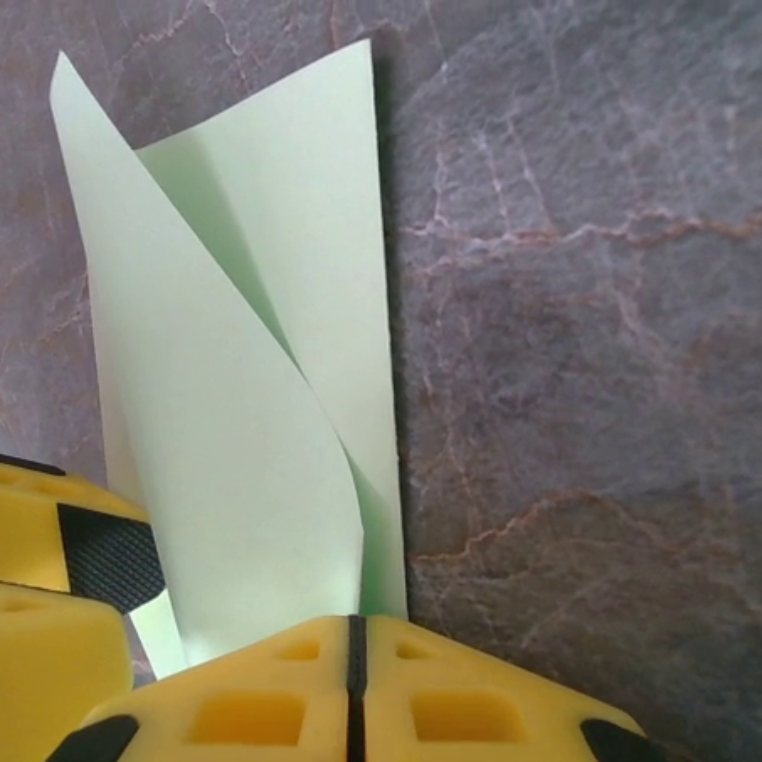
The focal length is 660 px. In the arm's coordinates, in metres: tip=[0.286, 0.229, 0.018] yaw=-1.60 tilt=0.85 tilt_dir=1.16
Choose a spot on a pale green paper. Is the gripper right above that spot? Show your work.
Pale green paper: at (243, 470)
Where the gripper would land: (381, 636)
Offset right in the image ≈ -0.028 m
Offset up in the image ≈ 0.021 m
Image right, in the arm's axes = (cos(yaw), sin(yaw)) = (cos(-1.60), sin(-1.60)) = (-0.029, -1.000)
Image up, in the arm's axes = (-sin(yaw), cos(yaw)) = (1.000, -0.029)
Move = offset right * image right + offset up * image up = -0.028 * (-0.029, -1.000) + 0.021 * (1.000, -0.029) = (0.022, 0.027) m
New position = tip + move = (0.286, 0.229) + (0.022, 0.027) = (0.308, 0.256) m
Length of the move = sqrt(0.022^2 + 0.027^2) = 0.035 m
Lined up (within 0.02 m)? 0.035 >= 0.02, so no
